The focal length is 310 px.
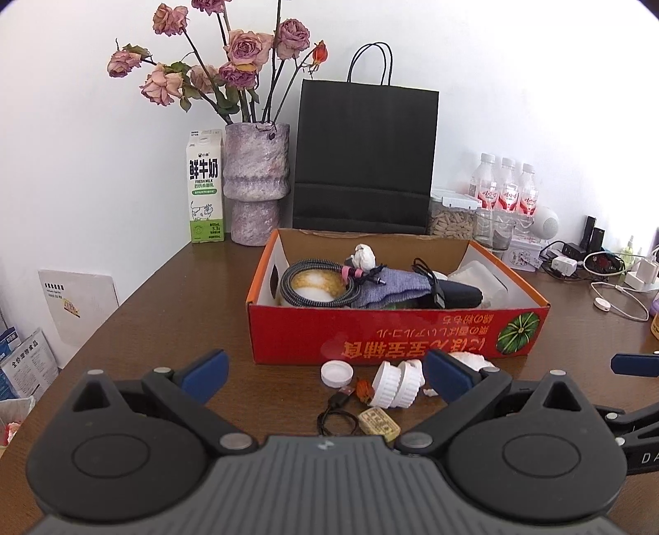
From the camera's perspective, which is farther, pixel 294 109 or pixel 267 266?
pixel 294 109

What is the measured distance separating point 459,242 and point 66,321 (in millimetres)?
1278

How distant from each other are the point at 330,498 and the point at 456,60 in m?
0.761

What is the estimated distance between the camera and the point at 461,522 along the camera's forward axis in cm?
3.4

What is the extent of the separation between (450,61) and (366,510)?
2.475ft

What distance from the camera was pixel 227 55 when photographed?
0.364 meters

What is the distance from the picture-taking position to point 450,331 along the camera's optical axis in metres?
0.283

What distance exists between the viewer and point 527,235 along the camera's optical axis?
0.598m

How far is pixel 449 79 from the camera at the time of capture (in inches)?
21.24

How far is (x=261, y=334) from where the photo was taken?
276 mm

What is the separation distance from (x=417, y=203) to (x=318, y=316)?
372mm

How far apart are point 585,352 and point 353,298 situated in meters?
0.347

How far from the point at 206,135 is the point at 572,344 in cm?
73.3

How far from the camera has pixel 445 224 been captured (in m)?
0.568

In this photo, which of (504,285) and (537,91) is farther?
(537,91)

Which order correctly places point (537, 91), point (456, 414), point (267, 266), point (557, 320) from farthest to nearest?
point (537, 91) → point (557, 320) → point (267, 266) → point (456, 414)

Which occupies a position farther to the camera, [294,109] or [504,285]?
[294,109]

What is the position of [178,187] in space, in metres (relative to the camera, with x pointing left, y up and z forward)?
(0.356, 0.213, 0.656)

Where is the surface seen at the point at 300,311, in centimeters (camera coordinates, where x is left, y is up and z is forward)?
(2.3, -3.1, 26.4)

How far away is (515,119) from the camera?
22.19 inches

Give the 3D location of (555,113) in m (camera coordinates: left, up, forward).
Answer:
(-0.585, 0.416, 0.541)

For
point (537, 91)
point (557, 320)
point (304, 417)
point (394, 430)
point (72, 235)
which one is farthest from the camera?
point (72, 235)

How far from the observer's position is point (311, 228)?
1.898 ft
